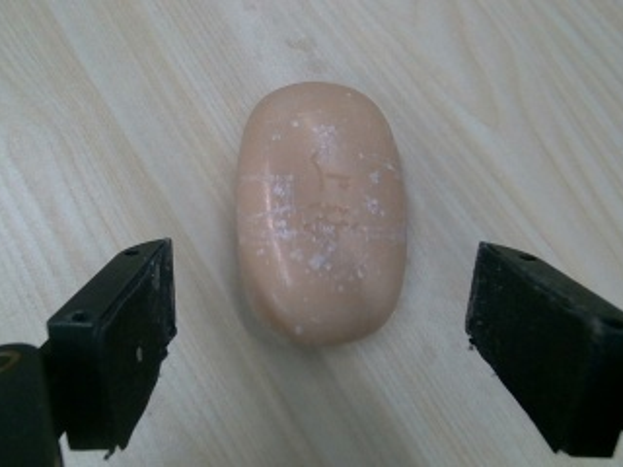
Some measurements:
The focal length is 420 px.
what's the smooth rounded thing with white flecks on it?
it looks like a bar of soap.

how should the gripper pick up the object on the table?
grip it gently by its long sides

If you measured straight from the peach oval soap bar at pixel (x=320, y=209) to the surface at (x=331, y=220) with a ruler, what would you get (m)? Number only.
0.005

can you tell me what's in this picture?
a peach-colored, soap-like bar with white specks sits on a light wood-grain surface between two black gripper fingers.

